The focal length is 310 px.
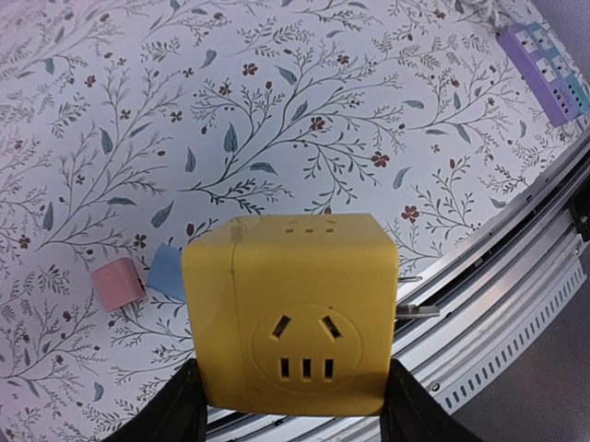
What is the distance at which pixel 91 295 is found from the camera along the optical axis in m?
0.277

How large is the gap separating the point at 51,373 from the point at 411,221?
1.457ft

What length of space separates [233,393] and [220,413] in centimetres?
25.0

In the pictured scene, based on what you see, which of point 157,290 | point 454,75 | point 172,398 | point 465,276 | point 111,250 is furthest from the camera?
point 454,75

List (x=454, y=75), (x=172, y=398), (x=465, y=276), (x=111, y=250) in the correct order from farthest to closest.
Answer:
1. (x=454, y=75)
2. (x=465, y=276)
3. (x=111, y=250)
4. (x=172, y=398)

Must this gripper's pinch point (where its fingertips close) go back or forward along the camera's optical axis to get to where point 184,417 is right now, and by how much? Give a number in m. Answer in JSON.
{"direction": "back", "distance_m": 0.018}

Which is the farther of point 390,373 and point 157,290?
point 157,290

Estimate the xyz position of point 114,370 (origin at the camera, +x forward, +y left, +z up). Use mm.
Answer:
(269, 188, -164)

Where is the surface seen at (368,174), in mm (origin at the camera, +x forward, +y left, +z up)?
(307, -76, 42)

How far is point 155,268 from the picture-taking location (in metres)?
0.259

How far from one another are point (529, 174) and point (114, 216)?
0.489 meters

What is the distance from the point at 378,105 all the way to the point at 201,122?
0.188 meters

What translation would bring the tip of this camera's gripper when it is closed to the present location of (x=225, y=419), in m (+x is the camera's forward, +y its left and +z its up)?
(0.183, 0.070, -0.159)

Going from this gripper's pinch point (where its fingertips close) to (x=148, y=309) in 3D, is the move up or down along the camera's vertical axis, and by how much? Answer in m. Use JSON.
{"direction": "down", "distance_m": 0.040}

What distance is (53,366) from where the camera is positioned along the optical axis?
26.3cm

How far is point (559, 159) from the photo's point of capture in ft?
1.075

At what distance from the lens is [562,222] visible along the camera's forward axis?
317mm

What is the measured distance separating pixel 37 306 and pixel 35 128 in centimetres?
21.7

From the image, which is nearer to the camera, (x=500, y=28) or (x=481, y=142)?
(x=481, y=142)

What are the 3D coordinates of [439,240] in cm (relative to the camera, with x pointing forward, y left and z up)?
(30.4, -15.4, -2.6)

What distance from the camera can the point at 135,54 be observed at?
30.9 cm

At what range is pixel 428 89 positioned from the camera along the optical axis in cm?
32.3

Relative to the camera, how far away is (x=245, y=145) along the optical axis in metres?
0.303

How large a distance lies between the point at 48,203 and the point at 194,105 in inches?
8.04

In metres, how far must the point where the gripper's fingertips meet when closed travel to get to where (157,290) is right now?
0.206

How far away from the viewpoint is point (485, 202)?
0.313 meters

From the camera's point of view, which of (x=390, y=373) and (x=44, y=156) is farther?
(x=44, y=156)
